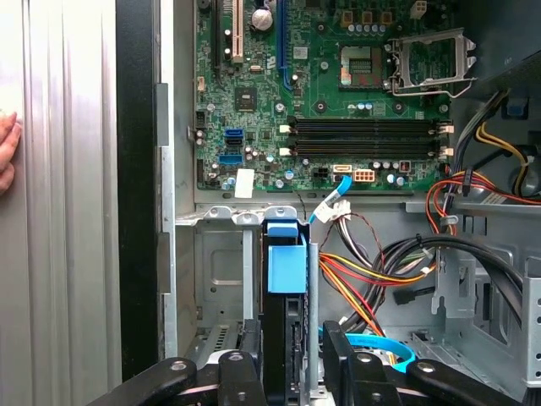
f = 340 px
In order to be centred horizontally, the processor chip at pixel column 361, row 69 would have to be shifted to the left.
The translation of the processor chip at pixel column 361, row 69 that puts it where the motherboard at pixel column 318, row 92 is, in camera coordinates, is 4.1 cm left, 2.1 cm down and 0.2 cm forward.
